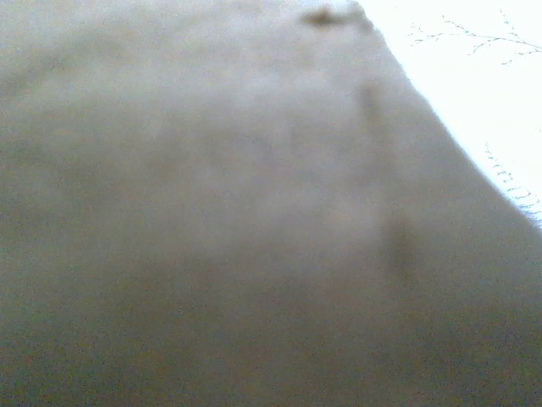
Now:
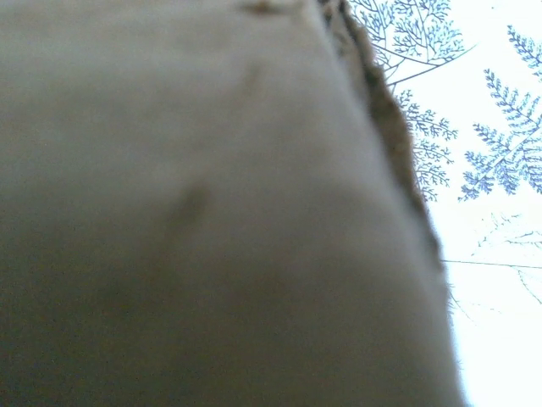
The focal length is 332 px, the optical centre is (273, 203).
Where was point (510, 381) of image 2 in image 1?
out of view
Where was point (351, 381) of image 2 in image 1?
on the gripper
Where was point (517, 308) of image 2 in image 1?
out of view
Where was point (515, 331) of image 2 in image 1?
out of view
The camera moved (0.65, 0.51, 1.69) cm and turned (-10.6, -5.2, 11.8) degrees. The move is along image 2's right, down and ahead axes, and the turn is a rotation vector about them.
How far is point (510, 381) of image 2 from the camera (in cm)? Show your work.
Match in image 1: out of view, so can't triangulate
Depth by eye ≈ 16.1 cm
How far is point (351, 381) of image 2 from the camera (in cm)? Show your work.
Match in image 1: it moves with the camera, so can't triangulate
Depth by eye ≈ 5.8 cm
